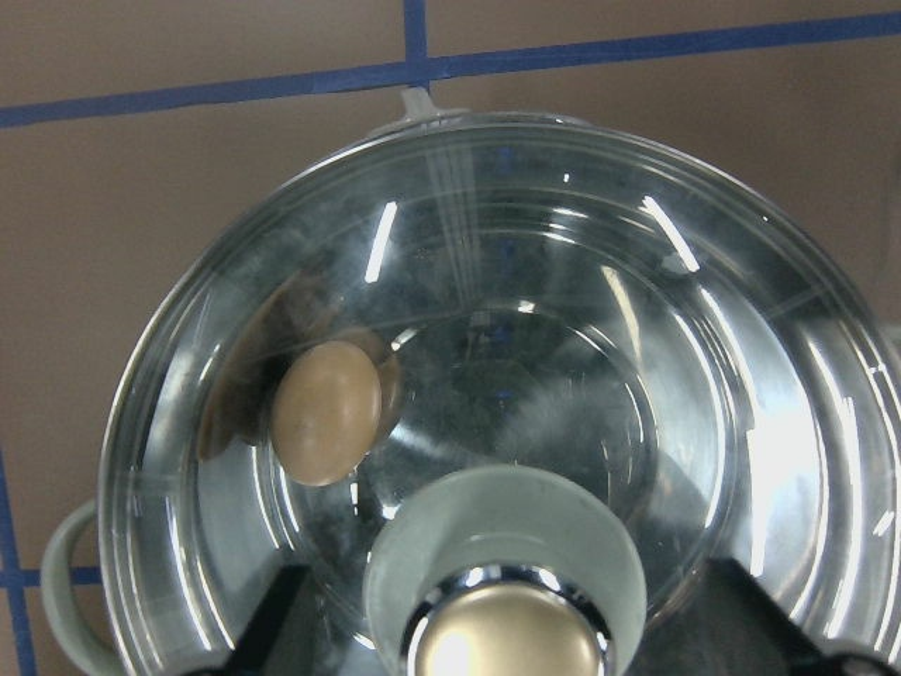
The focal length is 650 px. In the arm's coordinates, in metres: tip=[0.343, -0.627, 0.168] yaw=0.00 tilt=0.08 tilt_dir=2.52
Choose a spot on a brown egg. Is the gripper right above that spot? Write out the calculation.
Brown egg: pixel (327, 407)
Spot straight below the gripper: (503, 578)
Gap right in the picture ≈ -0.066 m
Gap up in the picture ≈ 0.029 m
Picture right, in the arm's axes = (cos(yaw), sin(yaw)) = (cos(0.00), sin(0.00)) = (1.000, 0.000)
Picture up, in the arm's axes = (-sin(yaw), cos(yaw)) = (0.000, 1.000)
Move = gap right · picture right + gap up · picture up = -0.066 · (1.000, 0.000) + 0.029 · (0.000, 1.000) = (-0.066, 0.029) m
Target = tip + move = (0.343, -0.627) + (-0.066, 0.029) = (0.277, -0.598) m
Length of the move = √((-0.066)² + 0.029²) = 0.072 m
Lined up (within 0.02 m)? 0.072 ≥ 0.02, so no
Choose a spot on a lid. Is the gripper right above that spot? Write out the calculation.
Lid: pixel (565, 299)
Spot straight below the gripper: (503, 578)
Gap right in the picture ≈ 0.027 m
Gap up in the picture ≈ 0.069 m
Picture right, in the arm's axes = (cos(yaw), sin(yaw)) = (cos(0.00), sin(0.00)) = (1.000, 0.000)
Picture up, in the arm's axes = (-sin(yaw), cos(yaw)) = (0.000, 1.000)
Move = gap right · picture right + gap up · picture up = 0.027 · (1.000, 0.000) + 0.069 · (0.000, 1.000) = (0.027, 0.069) m
Target = tip + move = (0.343, -0.627) + (0.027, 0.069) = (0.370, -0.558) m
Length of the move = √(0.027² + 0.069²) = 0.074 m
Lined up (within 0.02 m)? 0.074 ≥ 0.02, so no
